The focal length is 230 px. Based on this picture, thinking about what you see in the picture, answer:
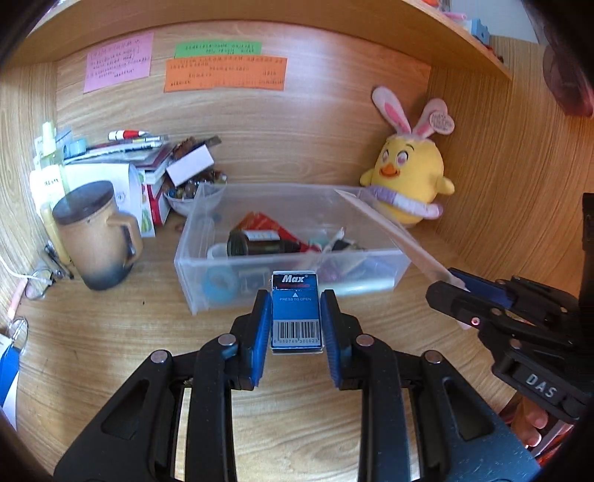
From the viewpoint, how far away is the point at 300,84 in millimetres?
336

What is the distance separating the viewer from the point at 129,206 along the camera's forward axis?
0.761 ft

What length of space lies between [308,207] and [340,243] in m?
0.091

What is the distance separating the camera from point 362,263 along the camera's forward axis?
0.747 feet

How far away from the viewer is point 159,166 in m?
0.282

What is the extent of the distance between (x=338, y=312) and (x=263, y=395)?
129mm

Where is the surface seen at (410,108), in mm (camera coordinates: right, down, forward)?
(248, -289, 394)

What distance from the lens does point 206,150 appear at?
1.005ft

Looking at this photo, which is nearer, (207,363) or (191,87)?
(207,363)

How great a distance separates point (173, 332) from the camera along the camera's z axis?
7.63 inches

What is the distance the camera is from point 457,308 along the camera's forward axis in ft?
0.337

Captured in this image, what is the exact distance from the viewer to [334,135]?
412 millimetres

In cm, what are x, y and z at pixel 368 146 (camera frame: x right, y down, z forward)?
(15.3, -19.9, 44.0)

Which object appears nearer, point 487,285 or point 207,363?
point 207,363

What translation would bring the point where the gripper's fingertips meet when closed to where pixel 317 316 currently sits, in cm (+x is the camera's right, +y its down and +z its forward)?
(1.1, 0.6, -1.4)

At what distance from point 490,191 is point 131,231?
0.521 metres

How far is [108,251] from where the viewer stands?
19.3cm

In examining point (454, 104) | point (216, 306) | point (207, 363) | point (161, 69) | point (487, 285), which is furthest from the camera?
point (454, 104)

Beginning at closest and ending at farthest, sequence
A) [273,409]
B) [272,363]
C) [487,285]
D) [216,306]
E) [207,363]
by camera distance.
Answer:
[207,363] < [487,285] < [273,409] < [272,363] < [216,306]

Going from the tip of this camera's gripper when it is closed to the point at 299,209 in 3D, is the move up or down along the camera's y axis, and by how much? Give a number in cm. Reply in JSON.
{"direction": "up", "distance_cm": 8.1}

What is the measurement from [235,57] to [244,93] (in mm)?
71

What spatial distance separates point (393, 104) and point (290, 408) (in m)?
0.493

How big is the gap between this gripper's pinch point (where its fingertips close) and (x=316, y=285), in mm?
14

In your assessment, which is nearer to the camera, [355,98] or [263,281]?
[263,281]

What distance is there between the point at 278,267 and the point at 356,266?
0.081 meters

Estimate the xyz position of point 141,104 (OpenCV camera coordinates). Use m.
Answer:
(-0.269, -0.235, 0.274)

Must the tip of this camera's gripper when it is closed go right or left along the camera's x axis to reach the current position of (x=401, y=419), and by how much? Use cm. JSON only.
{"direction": "right", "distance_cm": 2.8}
